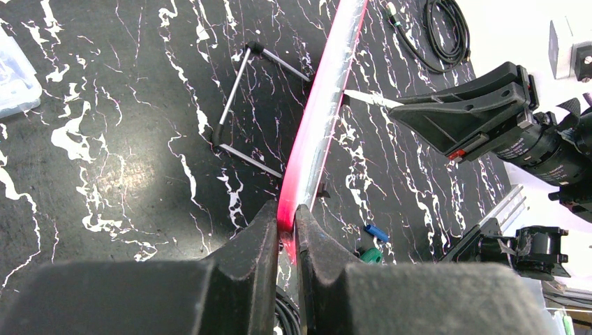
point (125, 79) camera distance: 305 millimetres.
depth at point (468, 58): 736 millimetres.
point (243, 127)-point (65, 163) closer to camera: Point (65, 163).
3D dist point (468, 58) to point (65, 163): 838 millimetres.
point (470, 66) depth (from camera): 739 millimetres.
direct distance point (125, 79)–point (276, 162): 190 millimetres.
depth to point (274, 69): 409 millimetres.
